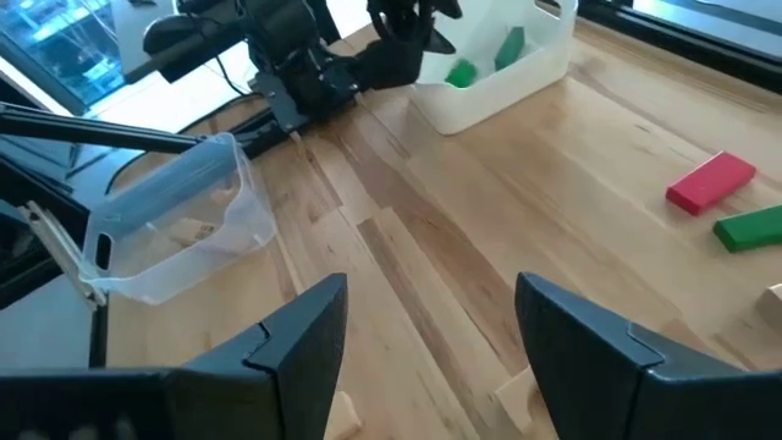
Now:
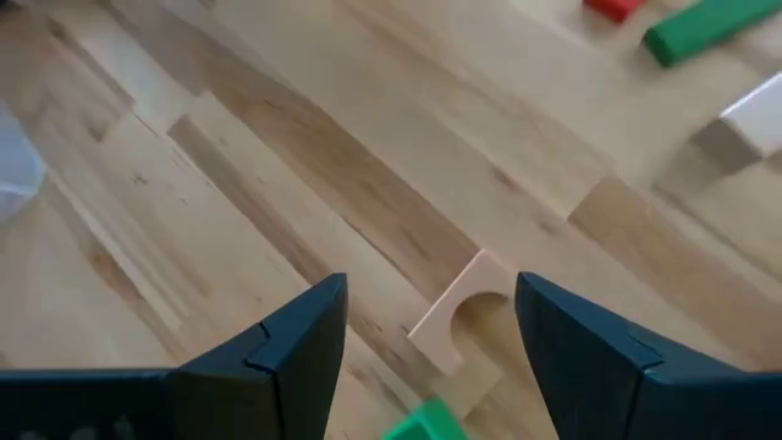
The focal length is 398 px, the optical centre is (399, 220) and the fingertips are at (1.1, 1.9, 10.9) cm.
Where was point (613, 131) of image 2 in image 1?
[682, 288]
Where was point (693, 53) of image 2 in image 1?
[754, 245]
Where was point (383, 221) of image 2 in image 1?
[489, 314]
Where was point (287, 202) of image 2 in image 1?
[424, 286]
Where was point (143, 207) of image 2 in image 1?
[326, 266]
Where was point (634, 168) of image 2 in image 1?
[697, 319]
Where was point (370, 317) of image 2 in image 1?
[466, 382]
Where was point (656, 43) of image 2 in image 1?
[723, 233]
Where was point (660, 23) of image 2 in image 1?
[725, 220]
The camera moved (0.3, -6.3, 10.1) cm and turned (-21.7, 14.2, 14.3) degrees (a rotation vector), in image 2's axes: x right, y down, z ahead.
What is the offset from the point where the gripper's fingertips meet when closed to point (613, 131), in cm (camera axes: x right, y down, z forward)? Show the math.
In image 1: (682, 288)
Lens distortion: small
With the camera's turn undone = (682, 288) rotated by (21.7, -14.2, -14.3) degrees = (550, 83)
Disparity in x = 550 - 613 = -63 px
Pixels from centre = 550 - 399 = 151 px
Depth = (focal length · move right - pixels from centre · move ahead) / disparity = (398 · 0.3 - 151 · 10.1) / (-63) = (119.4 - 1525.1) / (-63) = -1405.7 / (-63) = 22.3 cm
Right of the camera ≈ 12.1 cm
Down from the camera ≈ -5.1 cm
From the fingertips = (right, down, depth) - fingertips = (12.1, -5.1, 22.3) - (1.1, 1.9, 10.9) = (11.0, -7.0, 11.4) cm
Between the fingers? no
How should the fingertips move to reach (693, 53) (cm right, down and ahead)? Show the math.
In image 1: (754, 245)
Lens distortion: small
With the camera's turn undone = (754, 245) rotated by (21.7, -14.2, -14.3) degrees = (605, 28)
Disparity in x = 605 - 693 = -88 px
Pixels from centre = 605 - 399 = 206 px
Depth = (focal length · move right - pixels from centre · move ahead) / disparity = (398 · 0.3 - 206 · 10.1) / (-88) = (119.4 - 2080.6) / (-88) = -1961.2 / (-88) = 22.3 cm
Right of the camera ≈ 16.7 cm
Down from the camera ≈ -9.5 cm
From the fingertips = (right, down, depth) - fingertips = (16.7, -9.5, 22.3) - (1.1, 1.9, 10.9) = (15.6, -11.4, 11.4) cm
Between the fingers? no
